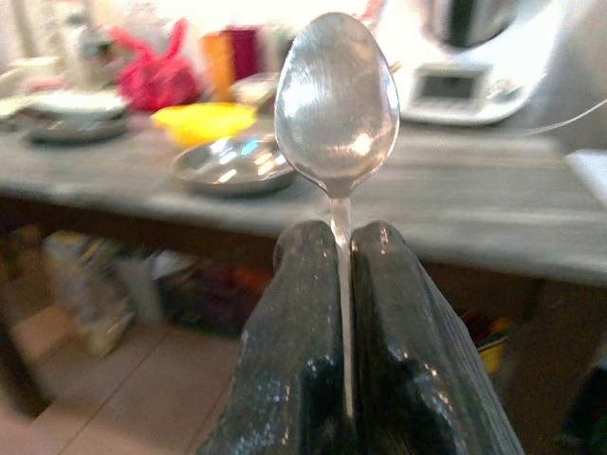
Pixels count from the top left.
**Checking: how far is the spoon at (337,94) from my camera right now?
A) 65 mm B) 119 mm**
B)

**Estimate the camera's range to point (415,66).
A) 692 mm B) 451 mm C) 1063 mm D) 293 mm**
A)

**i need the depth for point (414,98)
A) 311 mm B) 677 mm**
B)

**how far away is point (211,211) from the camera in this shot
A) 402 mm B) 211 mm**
A)

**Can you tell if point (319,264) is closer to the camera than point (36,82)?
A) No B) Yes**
B)

